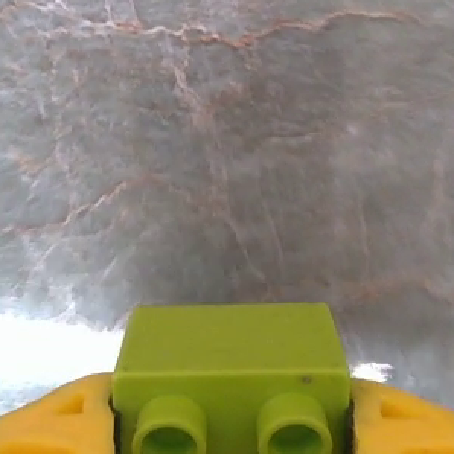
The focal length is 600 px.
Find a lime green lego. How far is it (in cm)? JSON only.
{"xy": [230, 396], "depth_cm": 7.8}
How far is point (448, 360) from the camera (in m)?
0.12
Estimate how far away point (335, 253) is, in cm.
11.6
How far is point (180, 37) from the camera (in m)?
0.11
